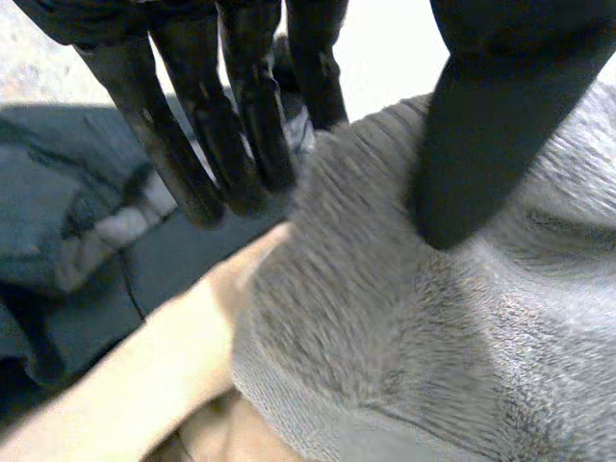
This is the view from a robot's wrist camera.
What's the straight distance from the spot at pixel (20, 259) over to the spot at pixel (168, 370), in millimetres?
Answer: 79 mm
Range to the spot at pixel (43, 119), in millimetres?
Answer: 247 mm
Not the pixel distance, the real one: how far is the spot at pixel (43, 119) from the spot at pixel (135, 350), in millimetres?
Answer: 176 mm
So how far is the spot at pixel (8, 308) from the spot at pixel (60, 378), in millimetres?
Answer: 39 mm
